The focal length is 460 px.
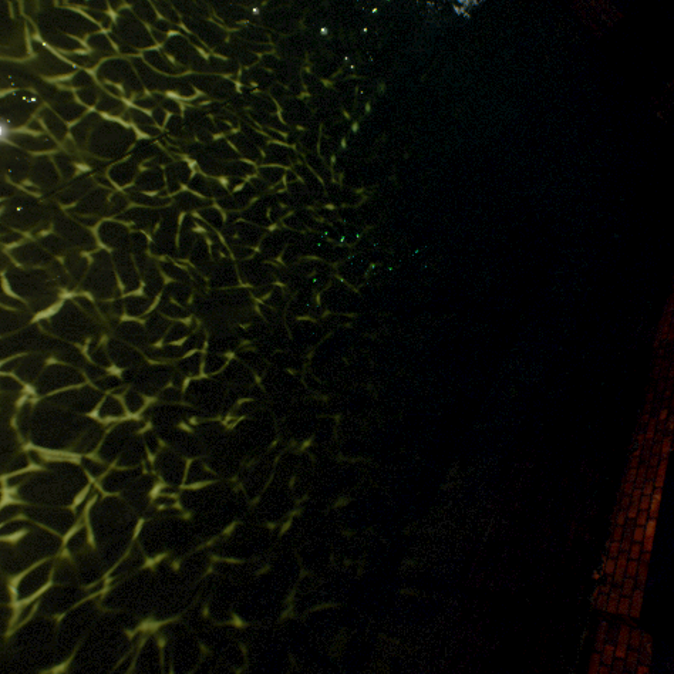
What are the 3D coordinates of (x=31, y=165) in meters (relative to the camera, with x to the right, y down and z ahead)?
(-4.52, -2.55, 6.83)

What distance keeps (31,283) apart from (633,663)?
26.3ft

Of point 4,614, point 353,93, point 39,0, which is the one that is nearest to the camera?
point 4,614

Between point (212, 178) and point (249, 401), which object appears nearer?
point (249, 401)

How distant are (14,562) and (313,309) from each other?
18.3ft

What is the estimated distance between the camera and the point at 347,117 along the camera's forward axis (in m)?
10.3

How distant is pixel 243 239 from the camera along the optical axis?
8414 millimetres

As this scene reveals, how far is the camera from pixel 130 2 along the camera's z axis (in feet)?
26.3

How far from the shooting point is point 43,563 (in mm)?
5604

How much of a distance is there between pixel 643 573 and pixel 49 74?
9.86 metres

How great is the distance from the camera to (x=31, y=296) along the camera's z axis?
6.52 m

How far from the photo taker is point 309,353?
26.5ft

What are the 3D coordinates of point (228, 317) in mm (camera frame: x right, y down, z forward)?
(-1806, -325, 7578)

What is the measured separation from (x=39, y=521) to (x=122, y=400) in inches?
68.9

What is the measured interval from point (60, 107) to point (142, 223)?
214cm

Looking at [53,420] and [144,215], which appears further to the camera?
[144,215]

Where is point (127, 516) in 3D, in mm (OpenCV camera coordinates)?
(-2795, 2389, 6129)

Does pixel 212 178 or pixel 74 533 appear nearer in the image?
pixel 74 533

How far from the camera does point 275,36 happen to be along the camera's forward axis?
10122 millimetres

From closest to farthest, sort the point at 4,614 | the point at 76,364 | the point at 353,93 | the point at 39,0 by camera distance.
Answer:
1. the point at 4,614
2. the point at 76,364
3. the point at 39,0
4. the point at 353,93

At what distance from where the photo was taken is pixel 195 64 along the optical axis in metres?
8.77

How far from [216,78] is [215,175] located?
6.87 feet

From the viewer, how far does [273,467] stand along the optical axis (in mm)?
6980
